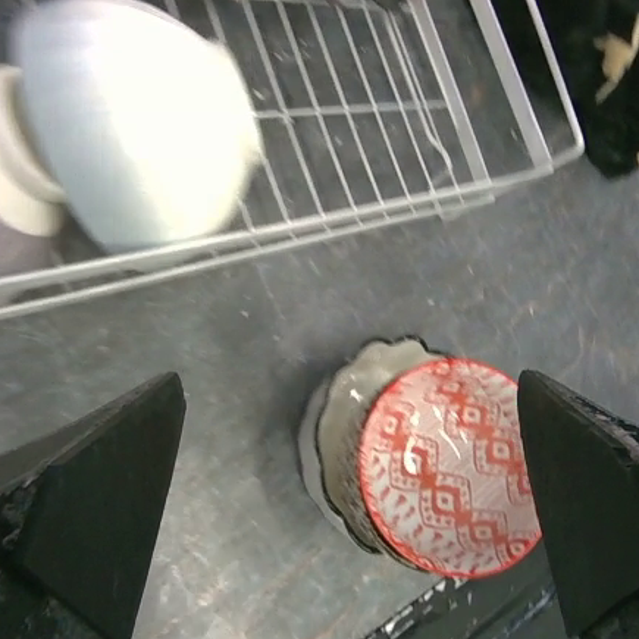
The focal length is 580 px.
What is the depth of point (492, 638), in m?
0.411
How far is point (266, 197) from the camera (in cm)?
39.6
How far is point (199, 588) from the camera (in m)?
0.311
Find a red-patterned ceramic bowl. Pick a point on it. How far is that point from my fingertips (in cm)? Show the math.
Where the fingertips would meet: pixel (348, 384), depth ≈ 14.9 cm
Red-patterned ceramic bowl: pixel (441, 454), depth ≈ 36.2 cm
Forward = object depth − fingertip depth = 36.2 − 14.9 = 21.3 cm
Right of the fingertips ≈ 5.5 cm
Down from the fingertips ≈ 7.2 cm
Straight-line distance = √(forward² + right² + down²) = √(21.3² + 5.5² + 7.2²) = 23.1 cm
